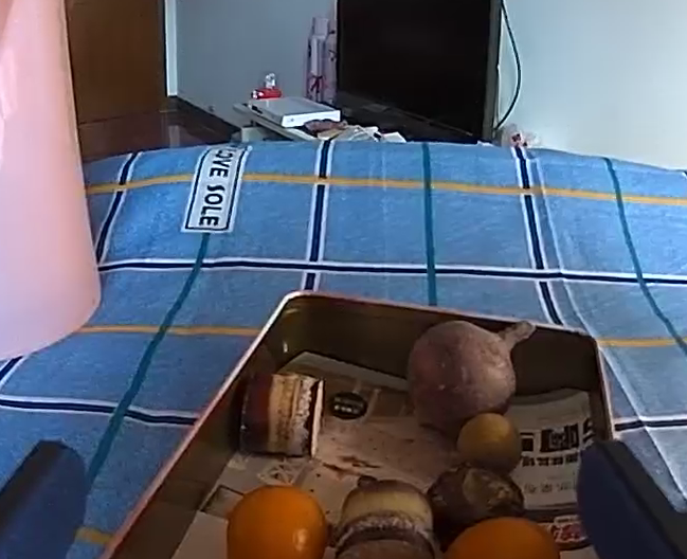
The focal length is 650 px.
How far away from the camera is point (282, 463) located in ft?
0.876

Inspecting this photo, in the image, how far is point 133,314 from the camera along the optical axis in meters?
0.373

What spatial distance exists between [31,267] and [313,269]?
181 mm

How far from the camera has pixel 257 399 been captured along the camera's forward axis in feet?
0.841

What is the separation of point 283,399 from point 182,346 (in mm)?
110

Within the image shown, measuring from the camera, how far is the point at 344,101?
2.239 meters

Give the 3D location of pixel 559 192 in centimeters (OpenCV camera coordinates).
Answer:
(16.6, -6.6, 47.5)

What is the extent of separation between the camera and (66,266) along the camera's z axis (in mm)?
349

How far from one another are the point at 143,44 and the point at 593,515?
4607 millimetres

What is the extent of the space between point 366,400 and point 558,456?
9.5 cm

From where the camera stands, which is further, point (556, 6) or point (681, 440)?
point (556, 6)

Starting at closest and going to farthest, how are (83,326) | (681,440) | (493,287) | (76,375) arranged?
(681,440) < (76,375) < (83,326) < (493,287)

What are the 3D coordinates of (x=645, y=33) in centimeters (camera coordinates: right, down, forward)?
(73.1, -58.9, 136.1)

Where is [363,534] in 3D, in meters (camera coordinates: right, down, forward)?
(0.007, 0.081, 0.196)

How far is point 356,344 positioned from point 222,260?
14.7 cm

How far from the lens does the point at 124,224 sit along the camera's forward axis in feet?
1.479

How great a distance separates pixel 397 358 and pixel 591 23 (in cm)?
148.9

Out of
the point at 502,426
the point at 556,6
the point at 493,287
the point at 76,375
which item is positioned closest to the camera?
the point at 502,426

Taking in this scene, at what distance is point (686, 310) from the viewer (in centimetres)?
39.9

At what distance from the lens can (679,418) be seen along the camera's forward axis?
295 millimetres

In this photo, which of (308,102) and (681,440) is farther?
(308,102)

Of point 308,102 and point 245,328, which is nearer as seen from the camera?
point 245,328

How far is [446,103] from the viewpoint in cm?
179.4
